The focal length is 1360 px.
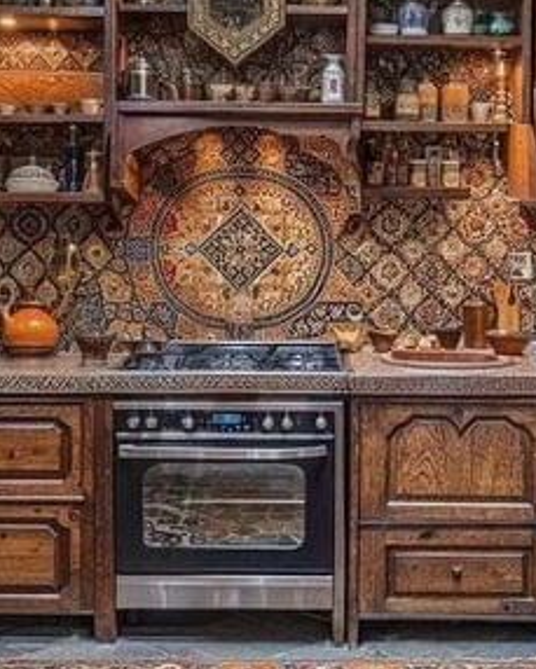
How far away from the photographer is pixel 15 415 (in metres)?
5.08

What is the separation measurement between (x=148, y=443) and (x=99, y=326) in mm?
916

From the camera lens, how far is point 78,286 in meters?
5.81

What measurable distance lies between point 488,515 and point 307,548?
2.20 ft

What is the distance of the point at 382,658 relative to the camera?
496 centimetres

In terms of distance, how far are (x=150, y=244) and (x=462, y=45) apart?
1556 mm

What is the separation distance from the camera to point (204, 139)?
5770mm

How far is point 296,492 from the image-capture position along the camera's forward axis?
5.07 metres

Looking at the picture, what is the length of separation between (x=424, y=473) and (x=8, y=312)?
1.84m

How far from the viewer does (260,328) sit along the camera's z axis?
585 centimetres

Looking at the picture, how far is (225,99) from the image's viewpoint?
5.42 metres

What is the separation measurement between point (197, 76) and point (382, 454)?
5.85ft

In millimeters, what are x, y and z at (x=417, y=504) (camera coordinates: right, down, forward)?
(548, 615, 5078)

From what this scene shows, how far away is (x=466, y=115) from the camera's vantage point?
562 cm

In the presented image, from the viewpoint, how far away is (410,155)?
18.8ft

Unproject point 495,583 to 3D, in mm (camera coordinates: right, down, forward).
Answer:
(830, 904, 5103)

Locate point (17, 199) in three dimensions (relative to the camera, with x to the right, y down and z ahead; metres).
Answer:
(-1.02, -0.55, 5.48)

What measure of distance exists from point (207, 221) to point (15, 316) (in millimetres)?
922
